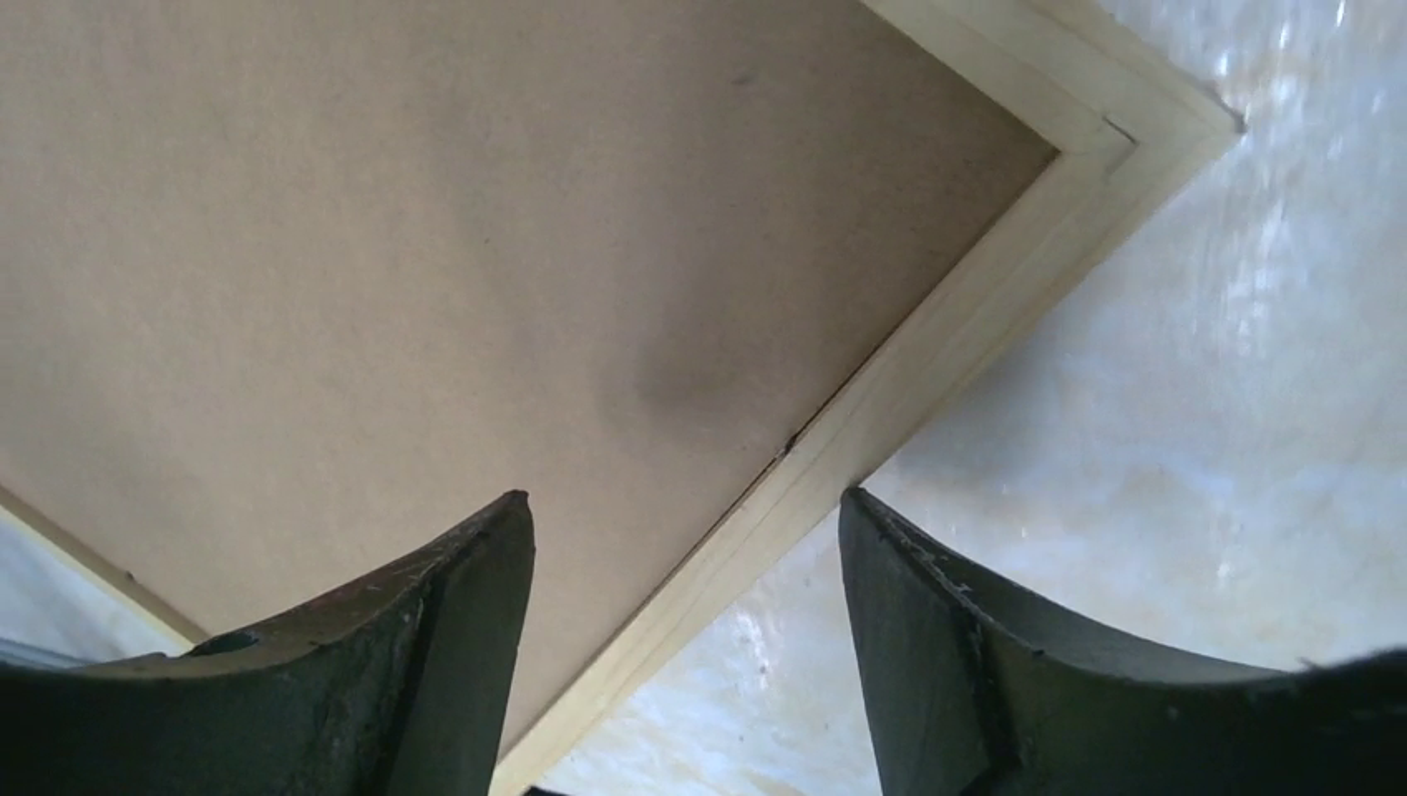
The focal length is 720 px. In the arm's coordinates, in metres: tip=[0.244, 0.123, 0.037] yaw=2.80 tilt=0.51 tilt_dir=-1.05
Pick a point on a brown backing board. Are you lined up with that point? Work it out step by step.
Brown backing board: at (442, 252)
Where the gripper would land: (724, 445)
Offset right in the picture ~ -0.070 m
Offset up in the picture ~ 0.038 m
Picture right, in the arm's axes = (cos(yaw), sin(yaw)) = (cos(2.80), sin(2.80)) = (-0.942, 0.335)
Picture up, in the arm's axes = (-sin(yaw), cos(yaw)) = (-0.335, -0.942)
Move = offset right * picture right + offset up * picture up = -0.070 * (-0.942, 0.335) + 0.038 * (-0.335, -0.942) = (0.053, -0.059) m
New position = tip + move = (0.244, 0.123) + (0.053, -0.059) = (0.297, 0.064) m
Distance to move = sqrt(0.053**2 + (-0.059)**2) = 0.079 m
Lined up (within 0.02 m)? 0.079 >= 0.02, so no
